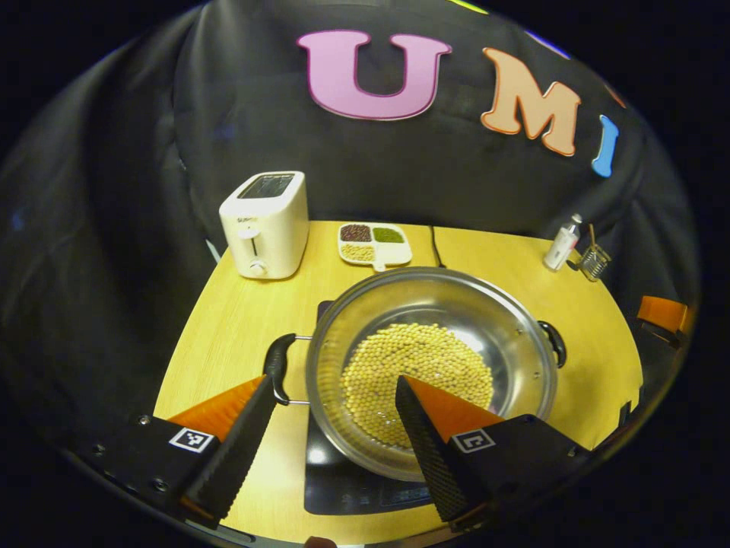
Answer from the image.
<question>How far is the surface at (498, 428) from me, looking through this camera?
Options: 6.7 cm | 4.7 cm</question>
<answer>6.7 cm</answer>
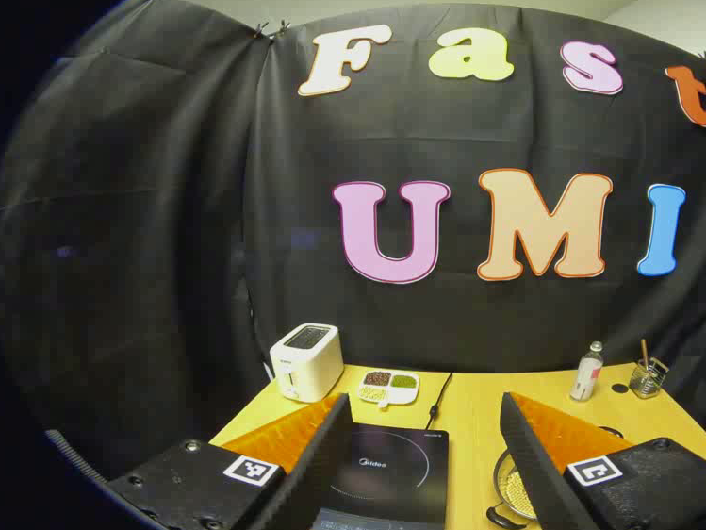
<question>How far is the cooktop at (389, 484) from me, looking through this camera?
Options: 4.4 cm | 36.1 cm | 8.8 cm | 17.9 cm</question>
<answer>36.1 cm</answer>
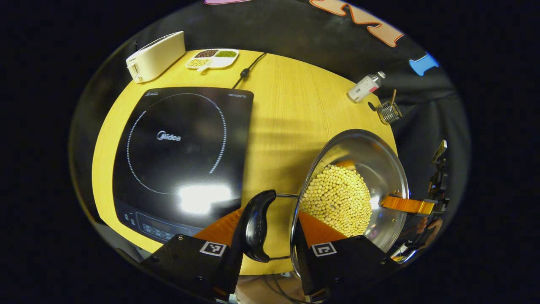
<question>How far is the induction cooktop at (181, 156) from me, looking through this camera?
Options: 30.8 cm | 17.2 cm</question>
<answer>17.2 cm</answer>
